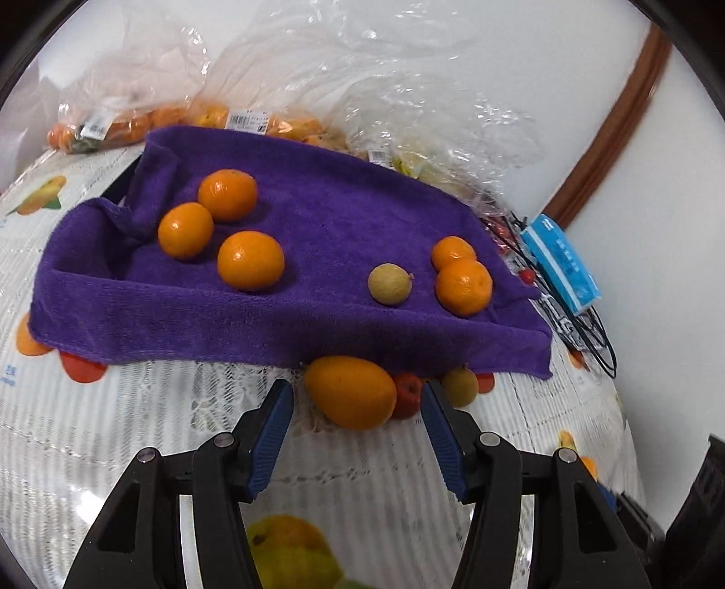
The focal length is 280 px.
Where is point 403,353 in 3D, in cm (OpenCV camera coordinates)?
(2.3, 1.9, 14.1)

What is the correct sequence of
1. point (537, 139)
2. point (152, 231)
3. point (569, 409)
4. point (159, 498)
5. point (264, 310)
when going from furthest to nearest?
1. point (569, 409)
2. point (537, 139)
3. point (152, 231)
4. point (264, 310)
5. point (159, 498)

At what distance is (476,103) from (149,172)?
0.259 metres

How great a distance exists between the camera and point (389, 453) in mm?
126

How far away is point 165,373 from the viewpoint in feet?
0.341

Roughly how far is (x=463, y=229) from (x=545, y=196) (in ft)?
1.462

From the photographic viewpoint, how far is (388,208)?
276mm

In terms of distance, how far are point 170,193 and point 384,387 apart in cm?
19.6

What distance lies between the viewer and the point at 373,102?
234 mm

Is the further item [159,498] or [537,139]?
[537,139]

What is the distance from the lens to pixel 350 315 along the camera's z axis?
0.390 ft

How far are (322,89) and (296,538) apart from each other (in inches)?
14.37

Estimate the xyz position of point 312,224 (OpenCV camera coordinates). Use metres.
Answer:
(-0.035, -0.071, 0.206)

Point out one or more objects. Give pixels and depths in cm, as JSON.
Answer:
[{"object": "yellowish fruit", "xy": [460, 386], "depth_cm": 14.9}, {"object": "small yellow-green fruit", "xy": [390, 284], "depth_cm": 16.6}, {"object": "purple towel", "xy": [317, 218], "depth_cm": 21.3}, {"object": "oval orange fruit", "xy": [349, 392], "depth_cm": 10.7}, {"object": "small red fruit", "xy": [408, 394], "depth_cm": 12.9}]

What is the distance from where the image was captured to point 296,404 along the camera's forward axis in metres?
0.124

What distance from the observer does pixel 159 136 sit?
151mm

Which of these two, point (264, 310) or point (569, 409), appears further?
point (569, 409)

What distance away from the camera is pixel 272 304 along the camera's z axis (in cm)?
10.6
